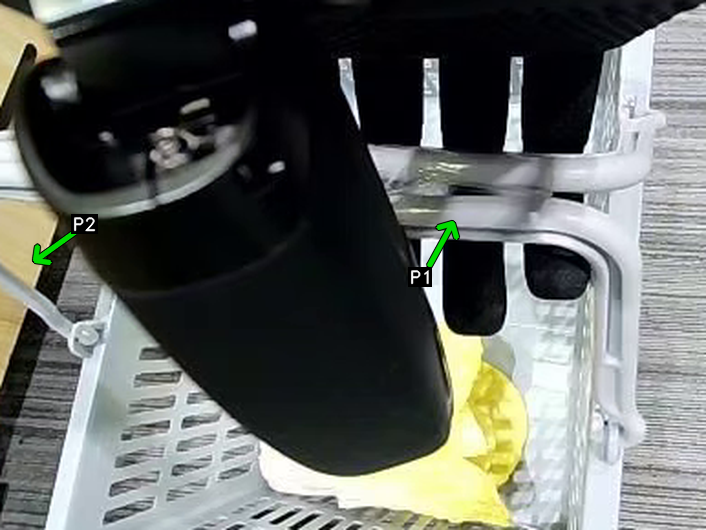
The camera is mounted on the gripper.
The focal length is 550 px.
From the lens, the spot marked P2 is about 0.67 metres away.
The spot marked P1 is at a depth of 0.10 metres.
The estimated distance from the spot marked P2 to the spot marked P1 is 0.67 metres.
